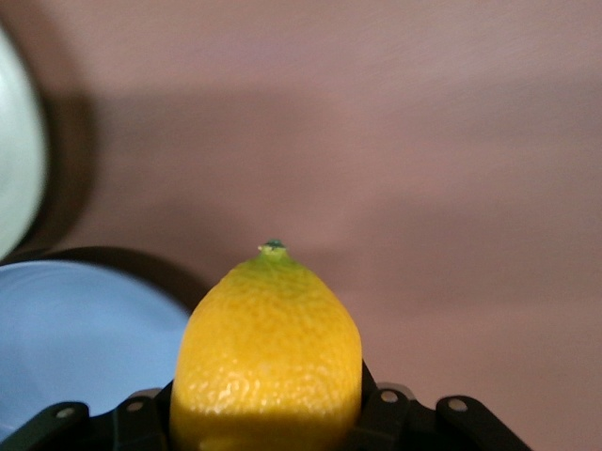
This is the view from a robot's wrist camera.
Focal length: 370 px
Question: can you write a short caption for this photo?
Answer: a close-up from a gripper holding a piece of fruit, with round dishes off to the left.

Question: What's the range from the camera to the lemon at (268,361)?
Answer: 9.1cm.

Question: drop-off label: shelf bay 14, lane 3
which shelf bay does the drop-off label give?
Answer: bay 14

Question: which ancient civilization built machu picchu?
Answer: the inca

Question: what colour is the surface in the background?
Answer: it's a dusty pinkish-brown.

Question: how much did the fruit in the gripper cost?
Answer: can't tell from the photo

